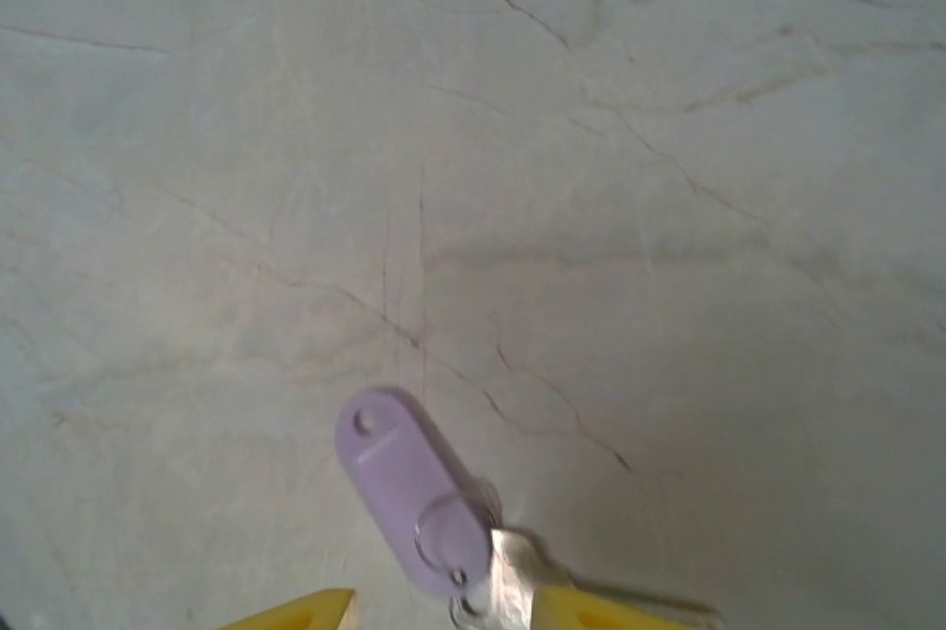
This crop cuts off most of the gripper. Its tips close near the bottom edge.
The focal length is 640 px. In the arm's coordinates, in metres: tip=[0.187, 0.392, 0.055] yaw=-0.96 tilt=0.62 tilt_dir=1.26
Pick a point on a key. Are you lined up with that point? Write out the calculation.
Key: at (408, 489)
Going straight down, the gripper lands at: (521, 555)
Error right in the picture ~ -0.026 m
Error up in the picture ~ 0.012 m
Picture right, in the arm's axes = (cos(yaw), sin(yaw)) = (cos(-0.96), sin(-0.96)) = (0.574, -0.819)
Picture up, in the arm's axes = (-sin(yaw), cos(yaw)) = (0.819, 0.574)
Move = error right * picture right + error up * picture up = -0.026 * (0.574, -0.819) + 0.012 * (0.819, 0.574) = (-0.005, 0.028) m
Goal = tip + move = (0.187, 0.392) + (-0.005, 0.028) = (0.182, 0.420) m
Distance to move = sqrt((-0.005)**2 + 0.028**2) = 0.028 m
Lined up (within 0.02 m)? 0.028 >= 0.02, so no
